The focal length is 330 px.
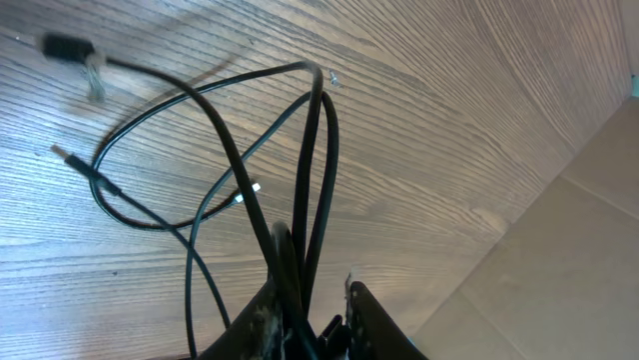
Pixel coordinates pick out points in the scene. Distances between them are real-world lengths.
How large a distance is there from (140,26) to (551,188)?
0.880 metres

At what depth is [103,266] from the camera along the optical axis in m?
0.315

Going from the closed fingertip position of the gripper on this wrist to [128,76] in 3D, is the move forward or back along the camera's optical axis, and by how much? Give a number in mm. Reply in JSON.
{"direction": "forward", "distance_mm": 140}

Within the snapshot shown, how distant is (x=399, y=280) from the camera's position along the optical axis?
2.205ft

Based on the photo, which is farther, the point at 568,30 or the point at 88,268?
the point at 568,30

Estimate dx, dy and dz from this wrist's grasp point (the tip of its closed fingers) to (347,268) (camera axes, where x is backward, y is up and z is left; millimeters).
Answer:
(-446, -112, -46)

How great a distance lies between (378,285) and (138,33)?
0.569 meters

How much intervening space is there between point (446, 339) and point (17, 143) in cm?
97.8

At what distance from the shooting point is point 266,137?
318mm

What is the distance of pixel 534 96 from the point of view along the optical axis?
51.7 centimetres

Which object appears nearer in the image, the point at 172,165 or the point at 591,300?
the point at 172,165

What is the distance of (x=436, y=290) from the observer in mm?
812

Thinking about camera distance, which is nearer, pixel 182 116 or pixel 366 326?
pixel 366 326

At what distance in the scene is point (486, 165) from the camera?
0.570m

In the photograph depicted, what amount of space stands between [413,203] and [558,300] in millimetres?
489

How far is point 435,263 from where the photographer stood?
0.711 meters

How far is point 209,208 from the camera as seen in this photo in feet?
1.104

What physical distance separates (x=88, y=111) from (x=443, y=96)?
1.236 ft

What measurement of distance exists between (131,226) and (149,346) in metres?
0.207

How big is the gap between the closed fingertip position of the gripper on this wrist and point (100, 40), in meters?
0.228

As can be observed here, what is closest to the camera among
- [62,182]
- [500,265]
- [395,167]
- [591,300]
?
[62,182]

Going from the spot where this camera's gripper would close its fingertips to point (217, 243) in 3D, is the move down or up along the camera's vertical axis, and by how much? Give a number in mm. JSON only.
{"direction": "down", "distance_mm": 38}

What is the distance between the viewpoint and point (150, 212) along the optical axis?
0.307 metres

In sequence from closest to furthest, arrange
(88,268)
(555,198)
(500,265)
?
(88,268) → (555,198) → (500,265)

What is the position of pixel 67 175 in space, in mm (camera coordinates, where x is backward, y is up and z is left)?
(-253, 4, 199)

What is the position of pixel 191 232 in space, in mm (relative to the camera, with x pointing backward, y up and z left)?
(-343, -55, 137)

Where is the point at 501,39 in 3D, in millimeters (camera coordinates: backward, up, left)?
(-403, 177, -227)
